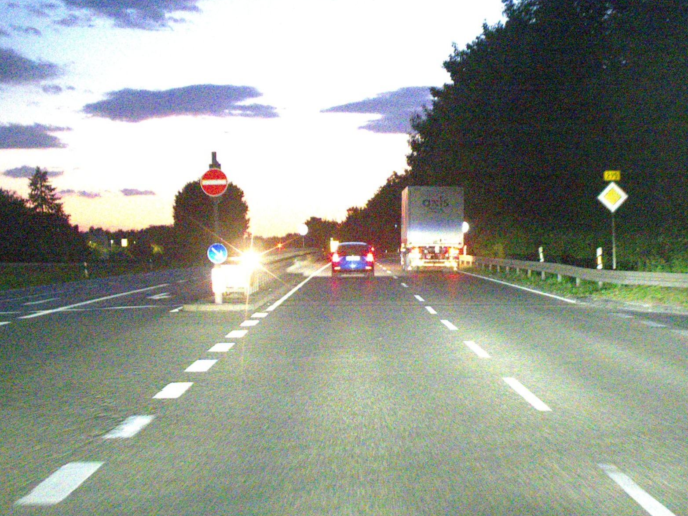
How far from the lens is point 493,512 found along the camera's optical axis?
905 cm

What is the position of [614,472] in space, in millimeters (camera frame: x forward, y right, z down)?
(10569, 1903, 1496)

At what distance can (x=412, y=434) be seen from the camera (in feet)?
41.7

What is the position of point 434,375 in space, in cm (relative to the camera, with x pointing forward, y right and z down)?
(1825, 110, 142)

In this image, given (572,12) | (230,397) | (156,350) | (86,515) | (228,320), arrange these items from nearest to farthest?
(86,515), (230,397), (156,350), (228,320), (572,12)

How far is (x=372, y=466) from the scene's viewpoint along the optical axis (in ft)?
35.7

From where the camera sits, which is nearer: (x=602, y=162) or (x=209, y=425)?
(x=209, y=425)

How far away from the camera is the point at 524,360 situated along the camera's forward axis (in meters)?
20.5

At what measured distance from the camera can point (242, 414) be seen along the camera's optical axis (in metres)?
14.2

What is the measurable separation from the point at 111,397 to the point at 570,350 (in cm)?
875

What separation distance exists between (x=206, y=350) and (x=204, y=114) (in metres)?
10.9

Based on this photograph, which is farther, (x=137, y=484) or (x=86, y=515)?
(x=137, y=484)

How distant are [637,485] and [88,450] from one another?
4.36m

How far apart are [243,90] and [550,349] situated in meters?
12.1

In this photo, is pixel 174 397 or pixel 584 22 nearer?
pixel 174 397

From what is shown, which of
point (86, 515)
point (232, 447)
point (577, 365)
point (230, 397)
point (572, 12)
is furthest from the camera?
point (572, 12)

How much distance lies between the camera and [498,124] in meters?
64.5

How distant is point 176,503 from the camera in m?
9.35

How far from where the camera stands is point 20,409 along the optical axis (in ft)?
48.6

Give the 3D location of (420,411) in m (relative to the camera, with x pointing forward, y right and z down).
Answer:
(14.27, 0.72, 1.45)

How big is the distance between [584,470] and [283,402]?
17.2 ft

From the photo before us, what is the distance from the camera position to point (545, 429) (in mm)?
13040

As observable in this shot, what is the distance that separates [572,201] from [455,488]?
151 feet
